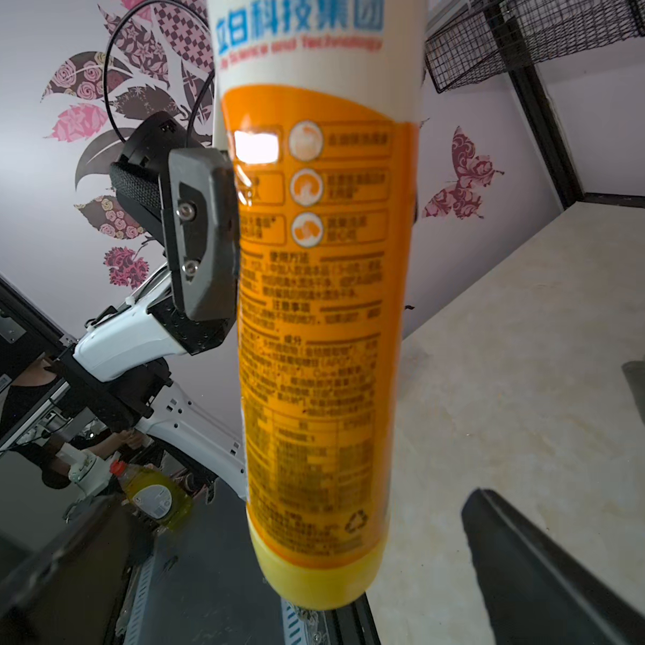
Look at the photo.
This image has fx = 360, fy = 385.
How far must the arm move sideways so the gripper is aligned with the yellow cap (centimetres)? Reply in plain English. To be in line with the yellow cap, the fingertips should slide 0.6 centimetres to the right.
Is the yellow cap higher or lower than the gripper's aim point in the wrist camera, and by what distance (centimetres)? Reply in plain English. In the tool frame, the up-or-down offset from the tool line to the yellow cap is 2.6 centimetres down.
